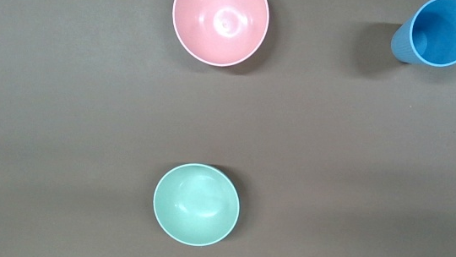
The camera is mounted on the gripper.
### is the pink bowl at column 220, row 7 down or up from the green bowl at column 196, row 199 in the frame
Up.

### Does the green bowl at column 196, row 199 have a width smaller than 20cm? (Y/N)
Y.

